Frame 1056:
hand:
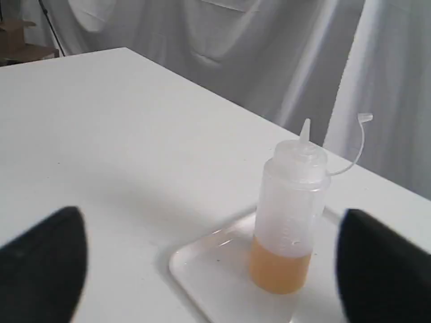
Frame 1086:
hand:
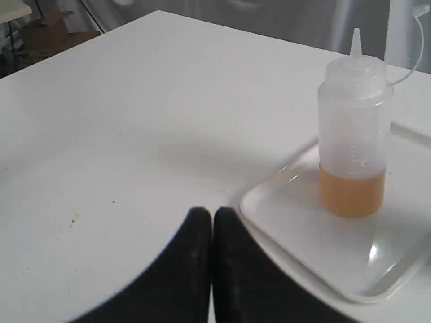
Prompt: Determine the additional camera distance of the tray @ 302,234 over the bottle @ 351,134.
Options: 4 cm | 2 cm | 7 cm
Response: 7 cm

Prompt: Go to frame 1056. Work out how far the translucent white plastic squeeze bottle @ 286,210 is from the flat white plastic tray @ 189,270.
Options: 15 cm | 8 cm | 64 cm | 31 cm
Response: 15 cm

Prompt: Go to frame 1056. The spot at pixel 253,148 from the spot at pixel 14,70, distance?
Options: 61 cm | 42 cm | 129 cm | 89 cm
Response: 61 cm

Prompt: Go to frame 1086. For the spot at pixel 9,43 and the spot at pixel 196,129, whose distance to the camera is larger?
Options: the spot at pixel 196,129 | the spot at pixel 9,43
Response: the spot at pixel 9,43

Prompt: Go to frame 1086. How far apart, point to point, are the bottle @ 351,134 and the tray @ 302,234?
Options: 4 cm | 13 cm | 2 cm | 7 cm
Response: 13 cm

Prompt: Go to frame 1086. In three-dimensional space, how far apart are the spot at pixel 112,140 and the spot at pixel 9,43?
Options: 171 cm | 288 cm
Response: 288 cm

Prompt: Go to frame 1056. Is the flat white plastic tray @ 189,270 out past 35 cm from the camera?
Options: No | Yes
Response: Yes

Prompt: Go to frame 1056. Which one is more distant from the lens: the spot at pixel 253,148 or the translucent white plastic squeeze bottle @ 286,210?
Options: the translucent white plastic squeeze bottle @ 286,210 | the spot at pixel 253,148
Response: the spot at pixel 253,148

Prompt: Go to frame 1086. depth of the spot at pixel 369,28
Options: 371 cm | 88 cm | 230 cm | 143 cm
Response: 143 cm

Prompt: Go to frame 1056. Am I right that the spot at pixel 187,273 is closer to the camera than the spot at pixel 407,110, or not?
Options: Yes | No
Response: Yes

